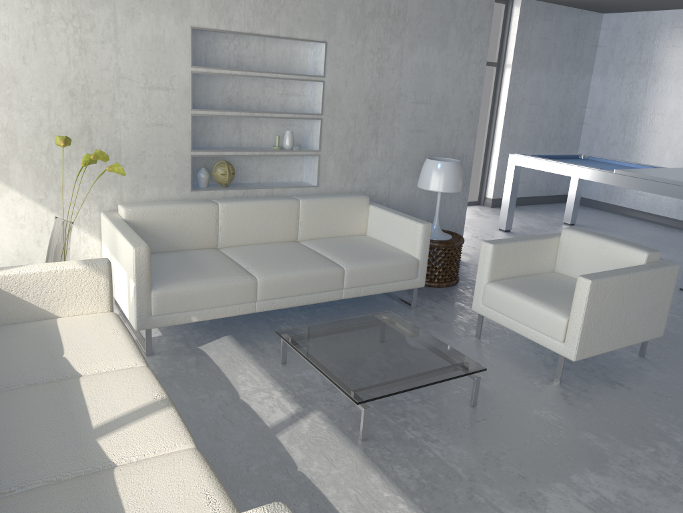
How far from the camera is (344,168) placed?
14.2 ft

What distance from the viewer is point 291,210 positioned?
3.93 metres

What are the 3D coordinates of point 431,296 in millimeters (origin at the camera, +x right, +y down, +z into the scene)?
(641, 288, 4227)

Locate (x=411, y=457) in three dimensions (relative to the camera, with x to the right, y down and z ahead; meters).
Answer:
(0.28, 0.81, 2.39)

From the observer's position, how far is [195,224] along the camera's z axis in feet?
11.8

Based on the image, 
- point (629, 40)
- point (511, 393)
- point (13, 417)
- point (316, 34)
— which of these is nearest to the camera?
point (13, 417)

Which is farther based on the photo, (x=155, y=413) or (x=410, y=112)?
(x=410, y=112)

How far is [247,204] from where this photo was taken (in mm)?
3749

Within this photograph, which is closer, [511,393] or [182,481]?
[182,481]

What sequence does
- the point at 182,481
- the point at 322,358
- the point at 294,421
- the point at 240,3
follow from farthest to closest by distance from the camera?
the point at 240,3 → the point at 322,358 → the point at 294,421 → the point at 182,481

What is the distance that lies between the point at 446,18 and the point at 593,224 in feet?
12.2

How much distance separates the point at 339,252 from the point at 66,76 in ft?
6.08

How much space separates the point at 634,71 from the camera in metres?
7.43

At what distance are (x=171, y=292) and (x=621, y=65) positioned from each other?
6897 millimetres

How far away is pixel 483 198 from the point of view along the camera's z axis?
25.2 ft

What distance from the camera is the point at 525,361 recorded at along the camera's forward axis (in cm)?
333

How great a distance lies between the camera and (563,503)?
2.19 metres

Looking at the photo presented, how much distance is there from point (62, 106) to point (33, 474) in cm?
231

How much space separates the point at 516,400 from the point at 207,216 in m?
2.07

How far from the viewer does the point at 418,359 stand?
2.82 metres

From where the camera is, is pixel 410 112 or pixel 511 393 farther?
pixel 410 112

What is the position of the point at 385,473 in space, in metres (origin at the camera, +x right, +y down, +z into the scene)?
(0.17, 0.84, 2.28)

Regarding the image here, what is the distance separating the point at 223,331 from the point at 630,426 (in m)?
2.16
